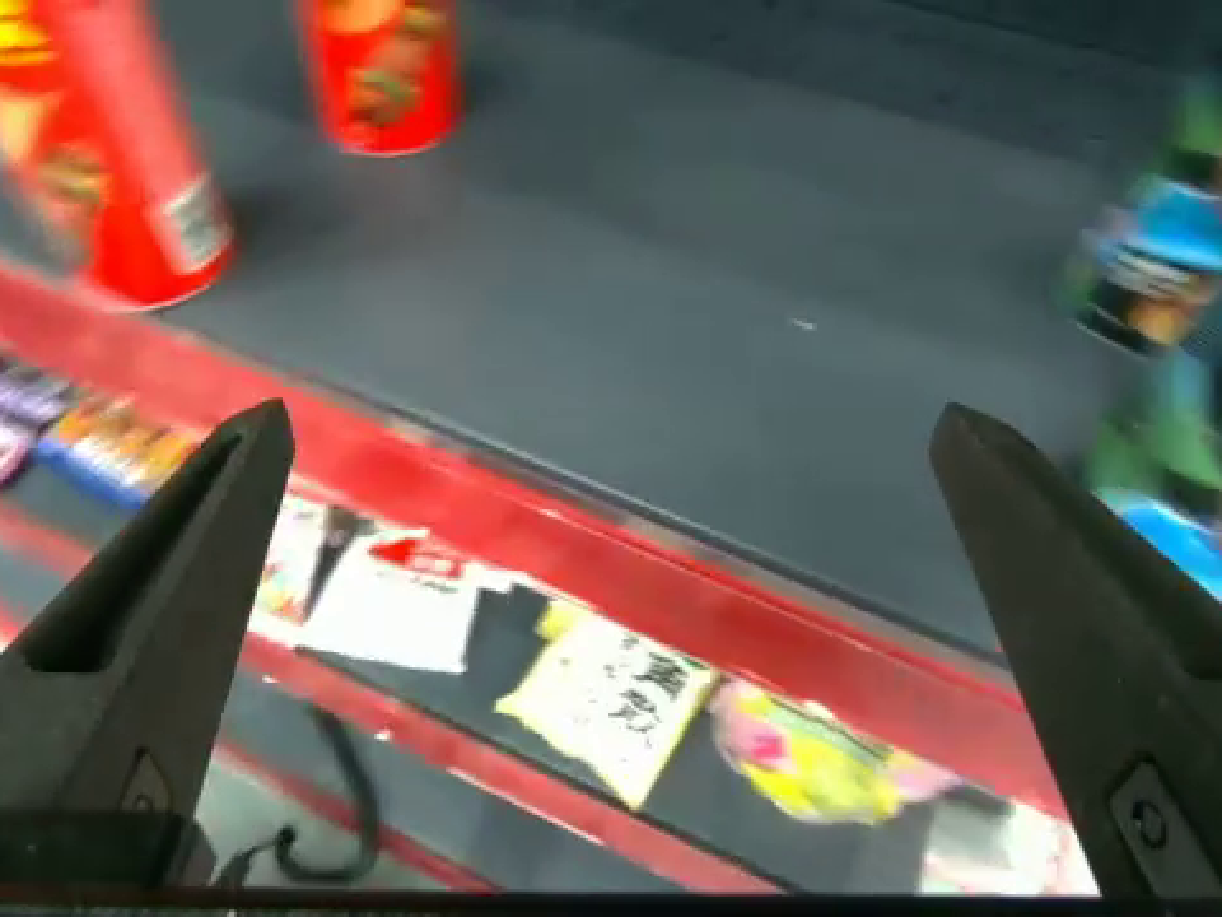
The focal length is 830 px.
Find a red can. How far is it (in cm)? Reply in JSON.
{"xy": [52, 62], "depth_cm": 24.9}
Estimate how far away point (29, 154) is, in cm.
27.0
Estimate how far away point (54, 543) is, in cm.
76.4
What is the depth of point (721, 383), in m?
0.33
